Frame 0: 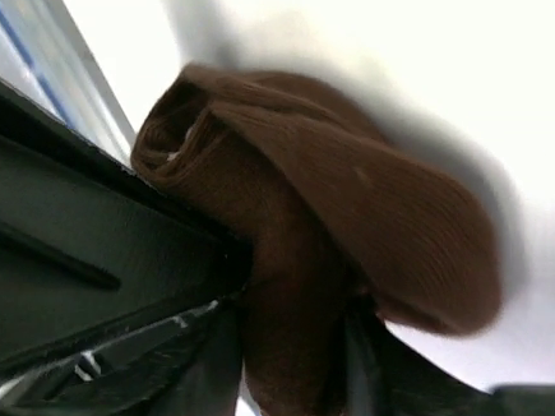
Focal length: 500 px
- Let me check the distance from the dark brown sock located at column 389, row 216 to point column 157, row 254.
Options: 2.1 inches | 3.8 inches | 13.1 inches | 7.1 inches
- 2.1 inches
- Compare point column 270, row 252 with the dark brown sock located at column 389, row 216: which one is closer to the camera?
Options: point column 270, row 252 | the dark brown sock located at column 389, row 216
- the dark brown sock located at column 389, row 216
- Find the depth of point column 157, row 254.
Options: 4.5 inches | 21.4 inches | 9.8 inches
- 4.5 inches
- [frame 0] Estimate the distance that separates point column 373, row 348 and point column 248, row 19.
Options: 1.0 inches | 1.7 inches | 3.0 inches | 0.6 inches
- 3.0 inches
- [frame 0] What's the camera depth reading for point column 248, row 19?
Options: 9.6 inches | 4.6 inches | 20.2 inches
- 4.6 inches
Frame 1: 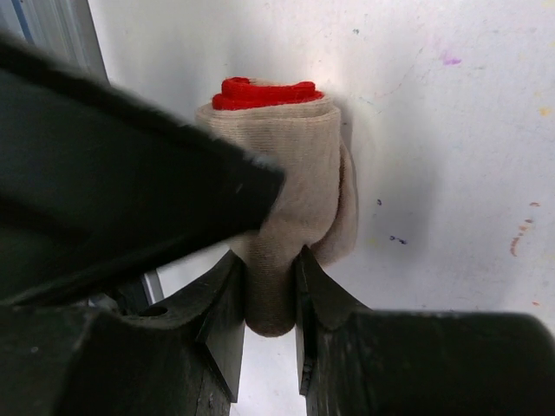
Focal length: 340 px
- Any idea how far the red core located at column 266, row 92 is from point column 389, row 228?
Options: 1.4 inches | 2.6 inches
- 2.6 inches
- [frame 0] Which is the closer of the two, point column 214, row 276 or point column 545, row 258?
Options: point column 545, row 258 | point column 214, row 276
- point column 545, row 258
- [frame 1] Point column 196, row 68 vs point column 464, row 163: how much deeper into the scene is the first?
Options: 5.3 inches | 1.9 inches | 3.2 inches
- 1.9 inches
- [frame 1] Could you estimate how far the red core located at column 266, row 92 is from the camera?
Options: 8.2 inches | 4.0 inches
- 4.0 inches
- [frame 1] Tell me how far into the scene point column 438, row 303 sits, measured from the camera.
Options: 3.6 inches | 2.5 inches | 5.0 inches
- 5.0 inches
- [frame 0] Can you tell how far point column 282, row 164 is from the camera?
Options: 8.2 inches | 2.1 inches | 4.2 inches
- 4.2 inches
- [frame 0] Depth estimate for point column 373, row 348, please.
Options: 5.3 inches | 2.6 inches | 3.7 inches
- 3.7 inches
